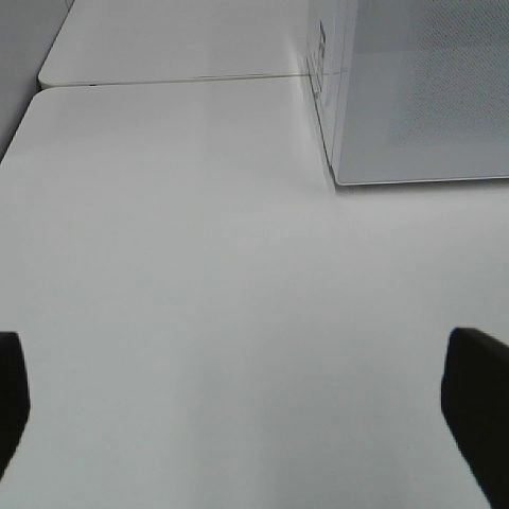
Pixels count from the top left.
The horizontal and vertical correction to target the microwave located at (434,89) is 0.176 meters to the right and 0.026 meters up.
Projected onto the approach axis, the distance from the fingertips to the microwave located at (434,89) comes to 0.361 meters.
